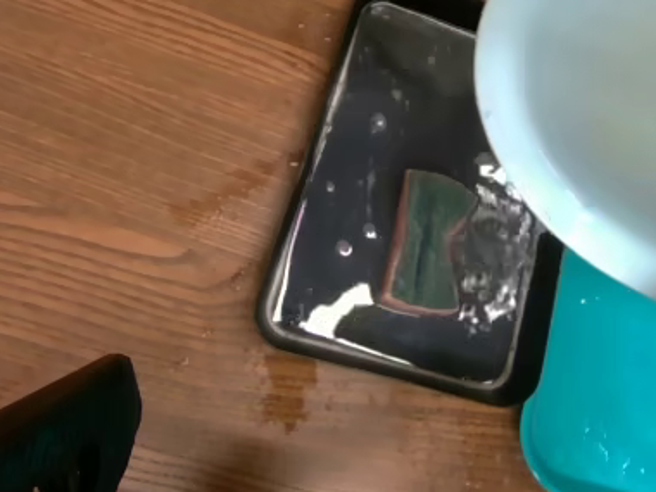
Q1. how much do we shift the wrist sideways to center the fingers on the black tray located at (399, 125)
(Unit: centimetres)
A1. left: 0.9 cm

Q2. Along the tool's pointing axis, how far past the tip is the black tray located at (399, 125) (centimetres)?
A2. 31.5 cm

